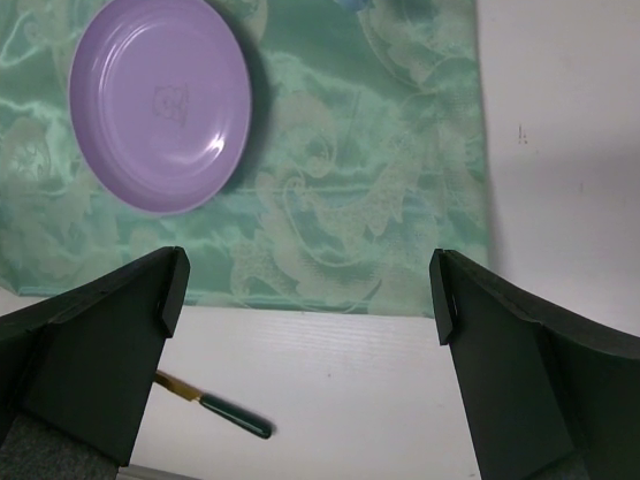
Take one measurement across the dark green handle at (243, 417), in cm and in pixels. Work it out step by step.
Real size ~ 8.0 cm
Edges: (202, 397), (272, 432)
Apparent size = sqrt((272 - 202)**2 + (432 - 397)**2) = 78 px
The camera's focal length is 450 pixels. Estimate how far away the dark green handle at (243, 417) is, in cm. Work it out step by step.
Depth = focal length * real size / apparent size = 450 * 8.0 / 78 = 46.2 cm
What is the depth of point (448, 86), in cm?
32.7
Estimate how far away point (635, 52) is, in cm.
28.7
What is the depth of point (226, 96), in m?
0.391
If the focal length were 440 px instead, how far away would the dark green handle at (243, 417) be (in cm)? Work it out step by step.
Depth = focal length * real size / apparent size = 440 * 8.0 / 78 = 45.1 cm
